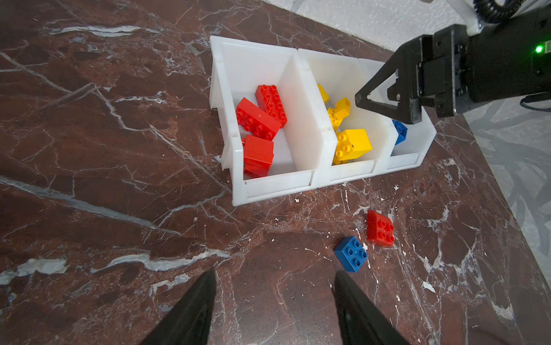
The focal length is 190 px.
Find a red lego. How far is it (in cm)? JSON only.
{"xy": [257, 122], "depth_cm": 27.0}
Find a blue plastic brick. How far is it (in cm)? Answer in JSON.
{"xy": [351, 254], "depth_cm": 25.9}
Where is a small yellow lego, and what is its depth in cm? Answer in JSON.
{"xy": [353, 145], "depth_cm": 26.9}
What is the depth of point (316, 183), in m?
0.261
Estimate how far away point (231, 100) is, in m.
0.207
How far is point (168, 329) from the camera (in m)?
0.061
